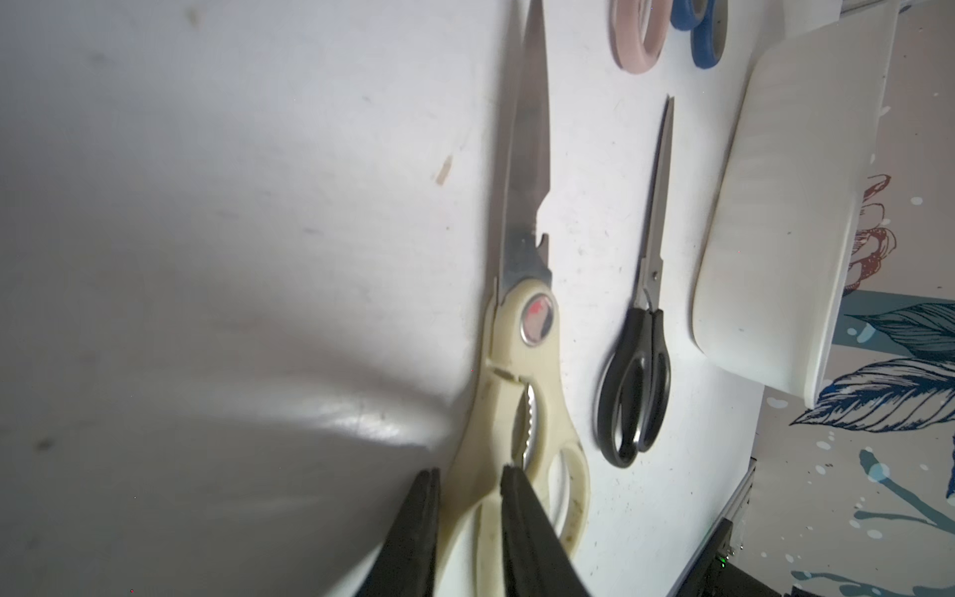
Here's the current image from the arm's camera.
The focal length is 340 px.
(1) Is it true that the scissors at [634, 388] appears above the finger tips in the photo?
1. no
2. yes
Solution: 2.
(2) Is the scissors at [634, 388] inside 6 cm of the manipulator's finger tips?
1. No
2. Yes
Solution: 1.
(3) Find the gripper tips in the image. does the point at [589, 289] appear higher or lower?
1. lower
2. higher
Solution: 2.
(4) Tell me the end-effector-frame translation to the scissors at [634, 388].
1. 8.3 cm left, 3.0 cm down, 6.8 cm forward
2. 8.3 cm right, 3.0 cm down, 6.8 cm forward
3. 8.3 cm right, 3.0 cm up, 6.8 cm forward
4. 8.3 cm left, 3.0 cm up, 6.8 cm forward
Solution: 2.
